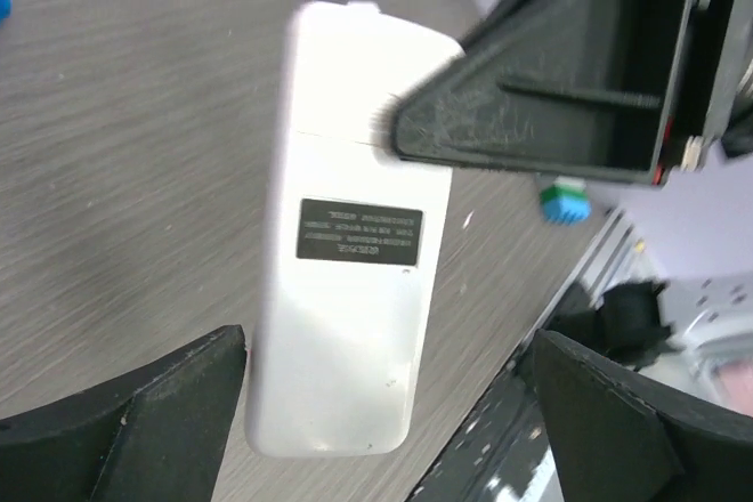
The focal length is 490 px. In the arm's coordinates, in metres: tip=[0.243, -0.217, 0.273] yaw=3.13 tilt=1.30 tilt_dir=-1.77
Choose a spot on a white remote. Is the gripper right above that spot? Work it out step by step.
White remote: at (357, 202)
Going straight down, the gripper lands at: (385, 335)
Offset right in the picture ≈ -0.019 m
Offset up in the picture ≈ 0.033 m
Picture right, in the arm's axes = (cos(yaw), sin(yaw)) = (cos(3.13), sin(3.13)) = (-1.000, 0.012)
Picture up, in the arm's axes = (-sin(yaw), cos(yaw)) = (-0.012, -1.000)
Move = offset right × picture right + offset up × picture up = -0.019 × (-1.000, 0.012) + 0.033 × (-0.012, -1.000) = (0.019, -0.033) m
Target = tip + move = (0.243, -0.217) + (0.019, -0.033) = (0.262, -0.250) m
Length of the move = √(0.019² + (-0.033)²) = 0.038 m
Lined up (within 0.02 m)? 0.038 ≥ 0.02, so no
